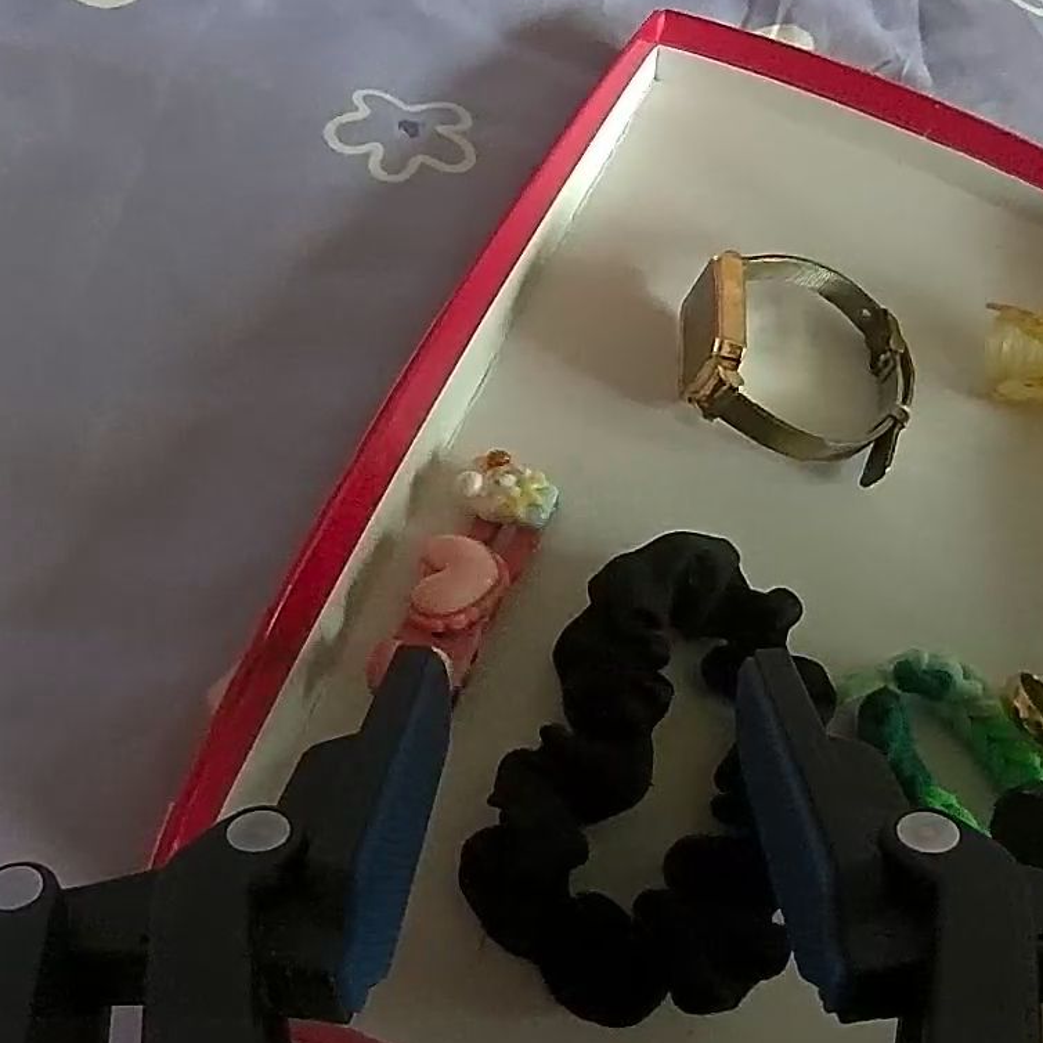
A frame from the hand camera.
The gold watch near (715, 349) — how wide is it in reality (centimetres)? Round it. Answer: 6 centimetres.
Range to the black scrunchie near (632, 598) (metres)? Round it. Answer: 0.15 metres.
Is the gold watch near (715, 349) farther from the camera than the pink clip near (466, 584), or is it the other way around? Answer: The gold watch.
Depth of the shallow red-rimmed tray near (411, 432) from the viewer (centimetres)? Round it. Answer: 17 centimetres.
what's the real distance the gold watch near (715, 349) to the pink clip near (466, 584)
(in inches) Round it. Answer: 3 inches.
